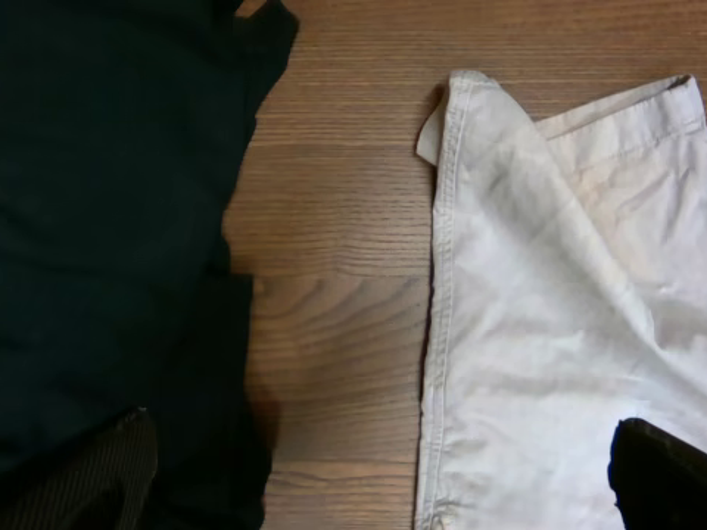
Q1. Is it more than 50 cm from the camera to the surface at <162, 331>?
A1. Nope.

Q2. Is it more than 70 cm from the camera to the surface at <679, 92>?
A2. Nope.

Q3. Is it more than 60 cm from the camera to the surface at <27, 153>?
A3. Nope.

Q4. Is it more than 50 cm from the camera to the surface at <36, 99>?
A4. Nope.

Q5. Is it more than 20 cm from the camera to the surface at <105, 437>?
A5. Nope.

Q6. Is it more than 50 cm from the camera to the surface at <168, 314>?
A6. Nope.

